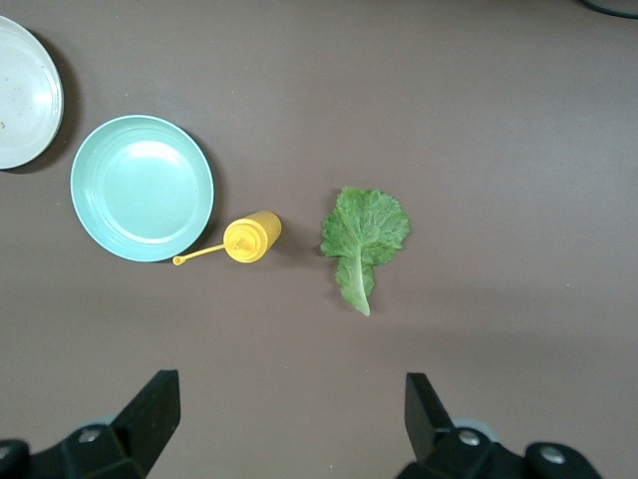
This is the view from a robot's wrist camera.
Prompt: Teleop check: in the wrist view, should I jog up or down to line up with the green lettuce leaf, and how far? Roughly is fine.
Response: Up 0.03 metres

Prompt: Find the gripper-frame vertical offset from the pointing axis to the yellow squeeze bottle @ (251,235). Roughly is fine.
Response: Up 0.04 metres

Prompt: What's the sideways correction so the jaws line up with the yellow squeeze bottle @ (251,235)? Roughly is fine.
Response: Left 0.06 metres

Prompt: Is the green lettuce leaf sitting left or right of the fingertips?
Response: Right

